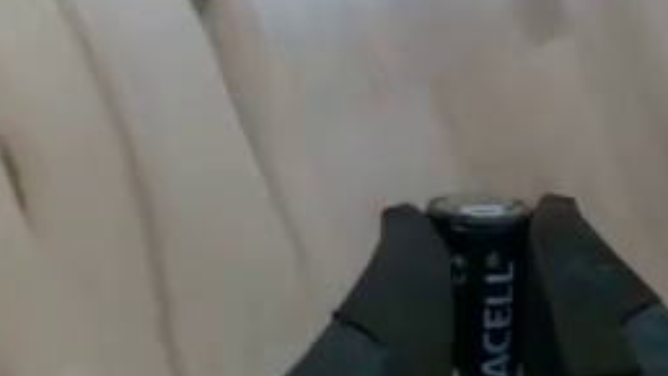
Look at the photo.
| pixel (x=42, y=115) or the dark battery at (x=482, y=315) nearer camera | dark battery at (x=482, y=315) |
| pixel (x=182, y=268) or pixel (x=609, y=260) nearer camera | pixel (x=609, y=260) |
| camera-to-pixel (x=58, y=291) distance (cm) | 12.9 |
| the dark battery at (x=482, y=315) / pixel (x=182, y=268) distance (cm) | 5.8 |
